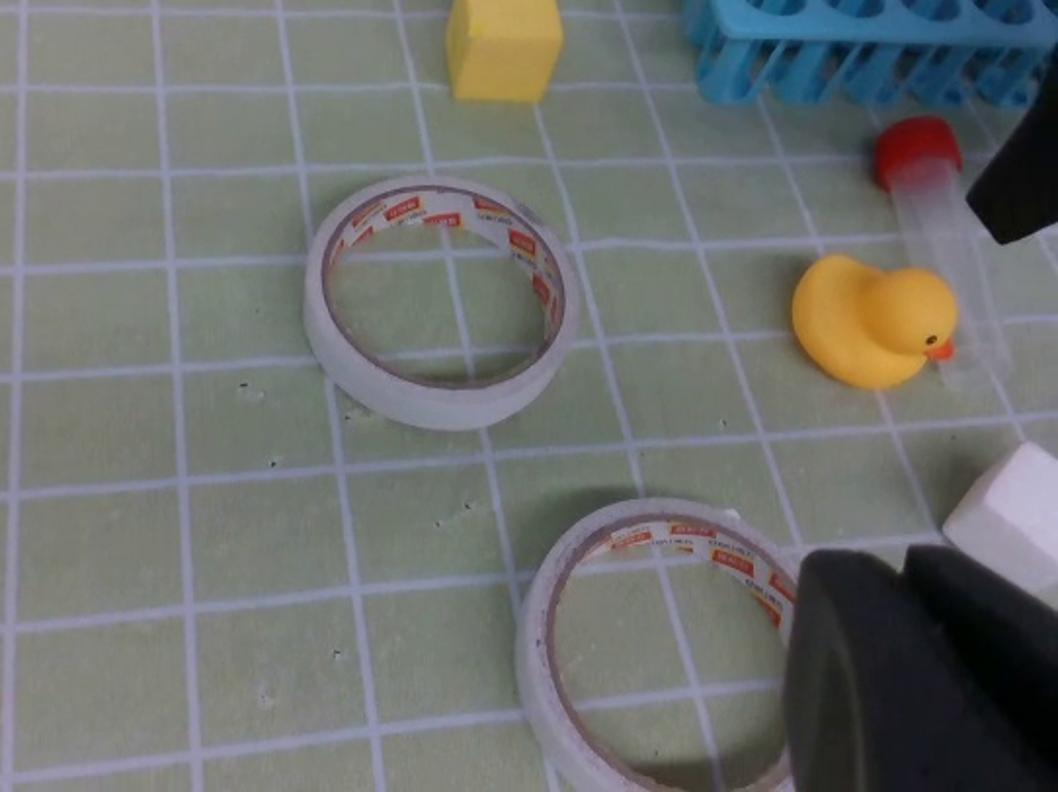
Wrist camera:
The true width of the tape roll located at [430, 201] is 9.7 centimeters.
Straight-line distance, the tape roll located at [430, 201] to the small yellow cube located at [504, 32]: 7.8 centimeters.
